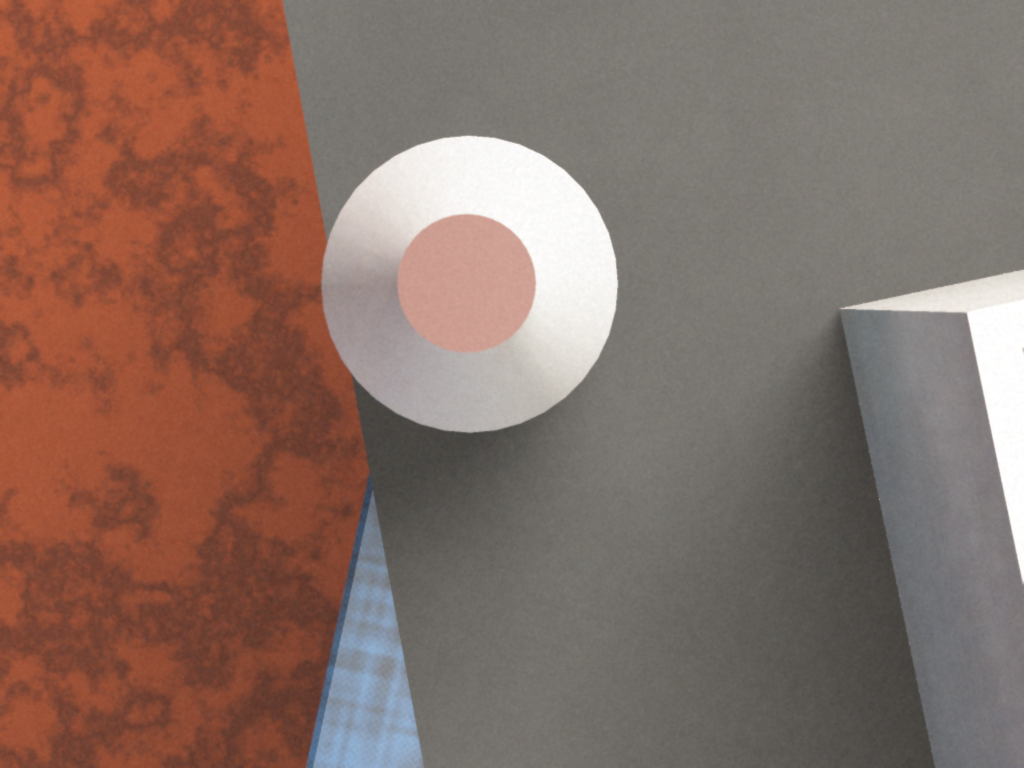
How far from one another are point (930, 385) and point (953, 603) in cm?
6.7

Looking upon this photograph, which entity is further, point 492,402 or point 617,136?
point 617,136

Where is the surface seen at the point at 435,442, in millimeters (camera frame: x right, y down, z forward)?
(-22, 16, 807)

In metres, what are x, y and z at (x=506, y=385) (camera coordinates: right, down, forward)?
(-0.001, 0.000, 0.659)

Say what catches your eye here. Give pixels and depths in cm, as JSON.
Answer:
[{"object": "bottle", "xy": [469, 284], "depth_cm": 61.8}]

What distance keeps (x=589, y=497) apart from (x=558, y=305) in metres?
0.164

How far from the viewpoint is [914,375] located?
684 millimetres

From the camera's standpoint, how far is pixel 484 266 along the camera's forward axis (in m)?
0.618

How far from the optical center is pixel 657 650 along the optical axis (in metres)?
0.809

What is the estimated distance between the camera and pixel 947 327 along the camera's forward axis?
2.025 ft

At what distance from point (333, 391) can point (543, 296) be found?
2.972ft

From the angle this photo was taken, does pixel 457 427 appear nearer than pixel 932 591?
Yes

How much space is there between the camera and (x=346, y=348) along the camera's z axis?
67.1 cm

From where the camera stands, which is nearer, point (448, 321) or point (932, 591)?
point (448, 321)

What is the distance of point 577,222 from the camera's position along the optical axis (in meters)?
0.665

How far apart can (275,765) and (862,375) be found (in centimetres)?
82.4

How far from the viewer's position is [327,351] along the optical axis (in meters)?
1.544

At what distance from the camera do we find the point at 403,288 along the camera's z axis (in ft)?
2.027
